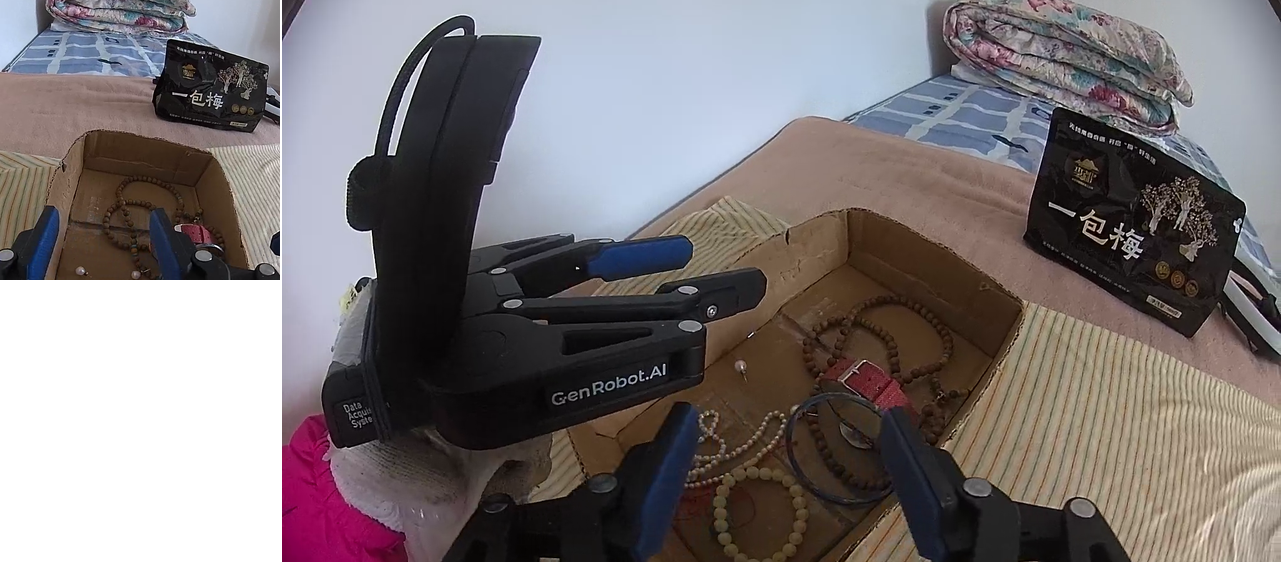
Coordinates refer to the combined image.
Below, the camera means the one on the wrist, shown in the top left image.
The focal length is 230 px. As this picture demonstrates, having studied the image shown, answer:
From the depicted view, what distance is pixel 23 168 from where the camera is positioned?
258 mm

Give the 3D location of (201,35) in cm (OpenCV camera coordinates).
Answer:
(50.0, -79.6, 156.6)

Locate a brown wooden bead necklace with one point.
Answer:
[130, 201]

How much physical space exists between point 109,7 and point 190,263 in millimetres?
1112

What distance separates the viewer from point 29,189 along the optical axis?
0.777 ft

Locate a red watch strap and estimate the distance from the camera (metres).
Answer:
(197,233), 0.178 metres

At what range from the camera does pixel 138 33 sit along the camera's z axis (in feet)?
3.440

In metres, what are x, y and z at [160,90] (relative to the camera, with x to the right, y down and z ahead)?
(0.039, -0.090, 0.400)

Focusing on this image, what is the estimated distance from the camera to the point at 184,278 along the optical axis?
67 millimetres

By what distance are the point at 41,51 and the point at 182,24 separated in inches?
28.96

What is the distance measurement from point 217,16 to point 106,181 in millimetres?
1695

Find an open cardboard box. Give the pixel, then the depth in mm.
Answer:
[140, 148], 266 mm

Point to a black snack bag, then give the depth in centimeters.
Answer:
(209, 96), 41.5 centimeters

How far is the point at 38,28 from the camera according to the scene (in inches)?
35.69

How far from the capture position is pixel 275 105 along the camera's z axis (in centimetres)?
61.3

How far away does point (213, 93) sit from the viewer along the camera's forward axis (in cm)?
41.6

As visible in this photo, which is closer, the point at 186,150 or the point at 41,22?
the point at 186,150

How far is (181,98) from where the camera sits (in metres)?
0.406

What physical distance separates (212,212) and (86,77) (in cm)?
40.4

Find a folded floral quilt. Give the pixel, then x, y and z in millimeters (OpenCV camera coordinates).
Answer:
[120, 5], at (-69, -648, 944)

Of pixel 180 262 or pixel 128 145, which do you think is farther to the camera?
pixel 128 145

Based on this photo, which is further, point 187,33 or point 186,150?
point 187,33
